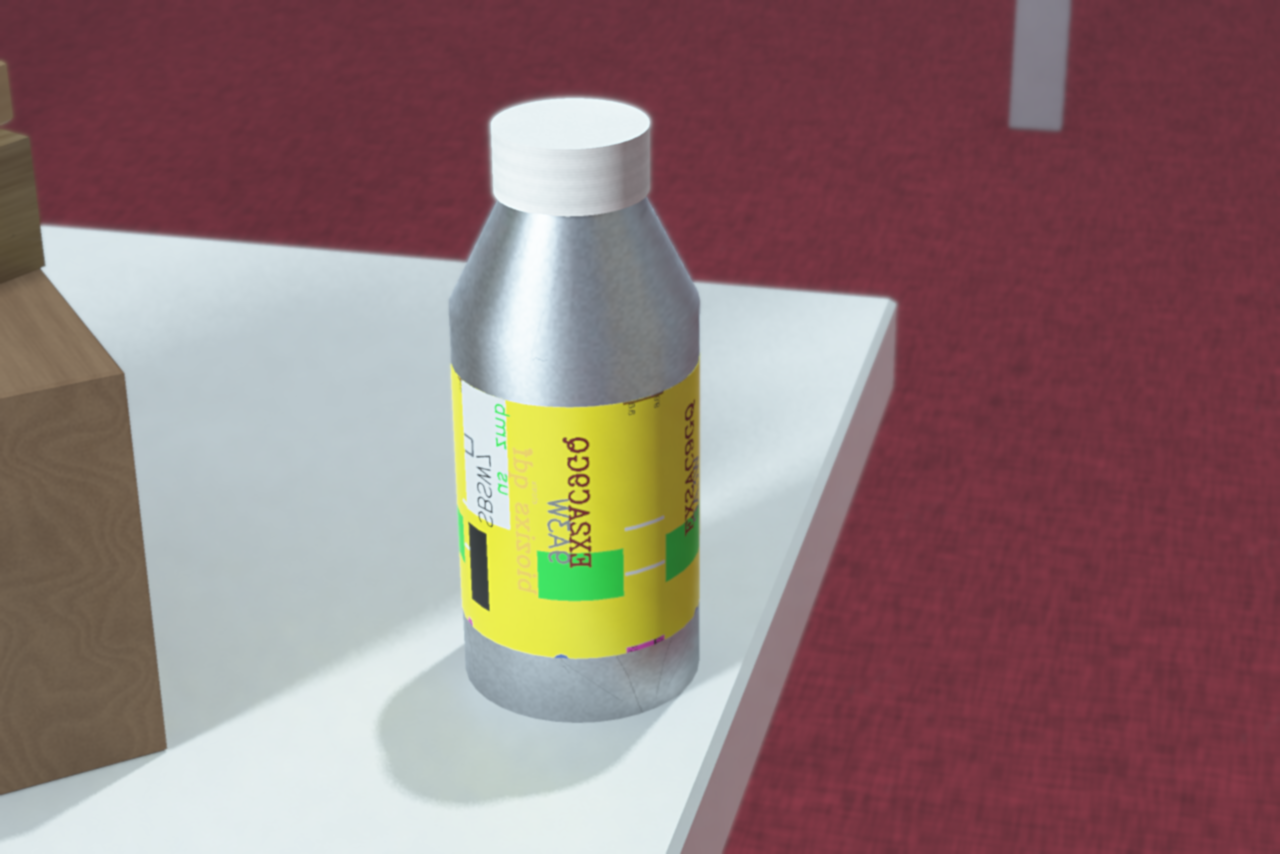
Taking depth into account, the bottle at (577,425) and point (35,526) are 101 mm apart.
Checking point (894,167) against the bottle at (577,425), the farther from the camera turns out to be point (894,167).
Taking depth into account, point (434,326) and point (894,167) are 2441 mm apart.
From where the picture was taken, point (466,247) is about 2808 mm away.
